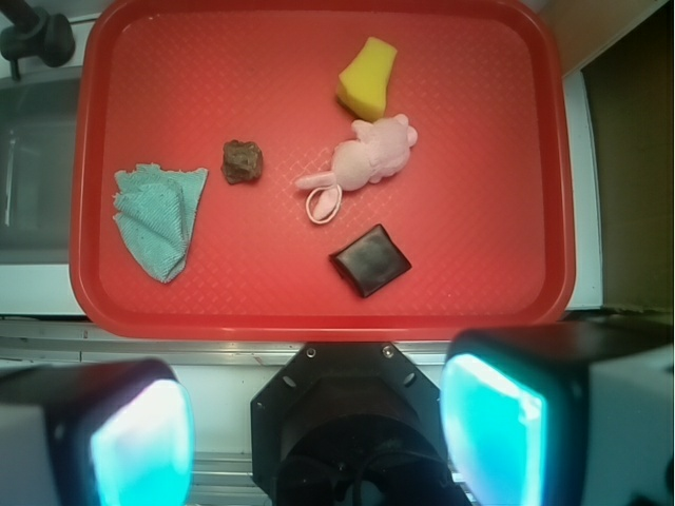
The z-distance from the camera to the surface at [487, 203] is 286mm.
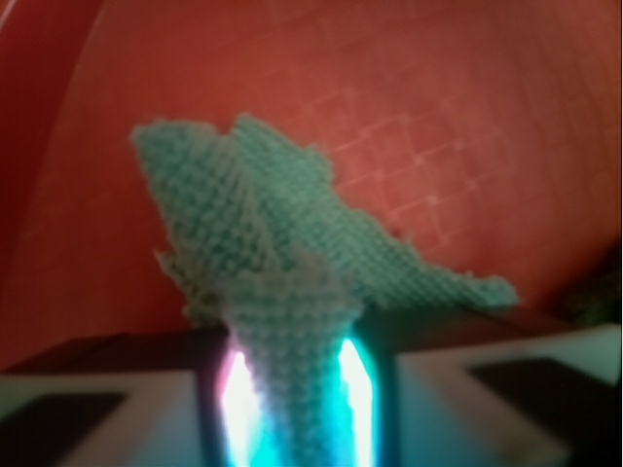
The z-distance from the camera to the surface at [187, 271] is 62mm.
